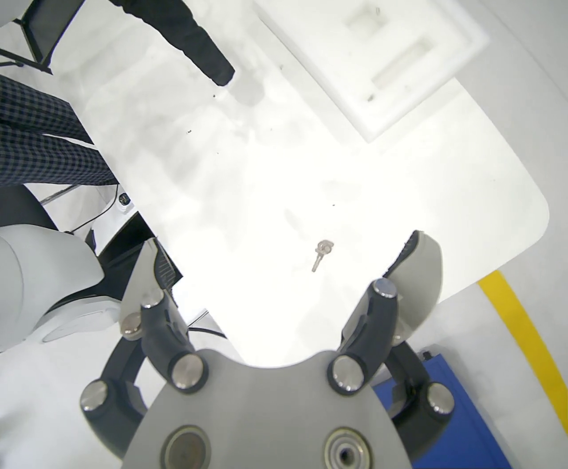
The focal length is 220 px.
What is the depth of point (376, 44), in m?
0.30
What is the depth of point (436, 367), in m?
0.79
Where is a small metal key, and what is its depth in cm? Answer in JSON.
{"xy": [324, 246], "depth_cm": 38.9}
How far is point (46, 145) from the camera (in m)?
0.68
